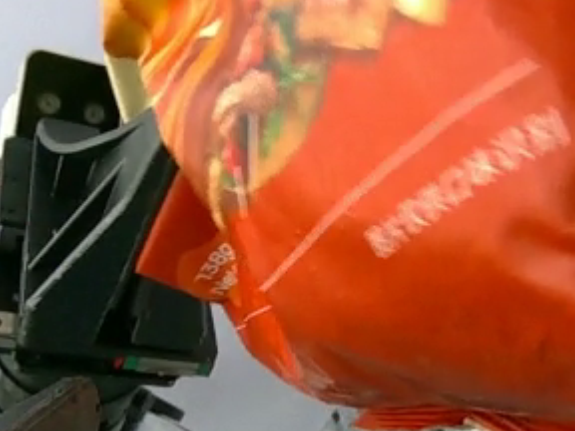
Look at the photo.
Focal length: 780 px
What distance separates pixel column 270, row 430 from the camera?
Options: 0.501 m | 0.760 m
0.760 m
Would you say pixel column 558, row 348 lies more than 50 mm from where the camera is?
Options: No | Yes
Yes
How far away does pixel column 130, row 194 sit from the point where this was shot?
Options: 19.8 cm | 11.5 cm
19.8 cm
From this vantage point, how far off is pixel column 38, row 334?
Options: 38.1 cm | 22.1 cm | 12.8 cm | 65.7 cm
22.1 cm
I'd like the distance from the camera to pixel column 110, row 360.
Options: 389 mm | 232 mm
232 mm
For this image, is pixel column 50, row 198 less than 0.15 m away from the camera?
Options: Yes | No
No
